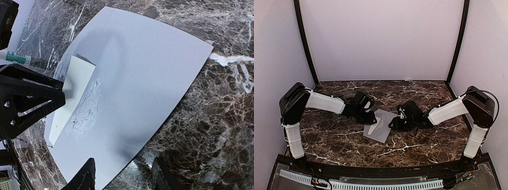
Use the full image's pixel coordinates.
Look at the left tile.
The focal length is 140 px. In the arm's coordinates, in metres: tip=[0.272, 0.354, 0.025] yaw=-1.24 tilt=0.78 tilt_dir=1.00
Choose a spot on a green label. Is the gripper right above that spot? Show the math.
Green label: at (17, 58)
Where the gripper would land: (132, 159)
Offset right in the image ~ -0.276 m
Offset up in the image ~ 0.159 m
Image right, in the arm's axes = (cos(yaw), sin(yaw)) = (cos(-1.24), sin(-1.24)) = (0.325, -0.946)
Image up, in the arm's axes = (-sin(yaw), cos(yaw)) = (0.946, 0.325)
Move = offset right * image right + offset up * image up = -0.276 * (0.325, -0.946) + 0.159 * (0.946, 0.325) = (0.061, 0.313) m
Target = tip + move = (0.272, 0.354) + (0.061, 0.313) = (0.333, 0.667) m
Distance to move = sqrt(0.061**2 + 0.313**2) = 0.319 m
Lined up (within 0.02 m)? 0.319 >= 0.02, so no
